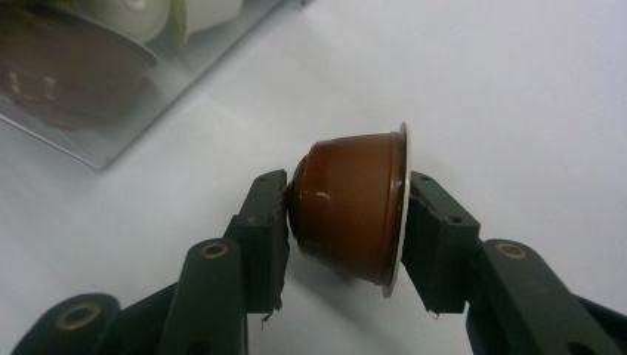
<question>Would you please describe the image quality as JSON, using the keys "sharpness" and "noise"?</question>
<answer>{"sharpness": "somewhat soft", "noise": "some visible grain"}</answer>
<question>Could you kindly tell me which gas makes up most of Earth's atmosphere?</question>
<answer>Nitrogen</answer>
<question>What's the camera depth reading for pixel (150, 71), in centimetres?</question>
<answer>12.5 cm</answer>
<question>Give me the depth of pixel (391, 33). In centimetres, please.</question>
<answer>16.9 cm</answer>
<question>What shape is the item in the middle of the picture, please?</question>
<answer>It is shaped like a small tapered cup with a round, flat rim at its wider end.</answer>
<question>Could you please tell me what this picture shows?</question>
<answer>A dark two-fingered gripper is holding a shiny brown capsule over a white surface, with a clear container of more capsules in the top left corner.</answer>
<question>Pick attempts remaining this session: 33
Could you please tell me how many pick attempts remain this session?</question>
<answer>33 pick attempts</answer>
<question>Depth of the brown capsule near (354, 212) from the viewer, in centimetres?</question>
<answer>7.8 cm</answer>
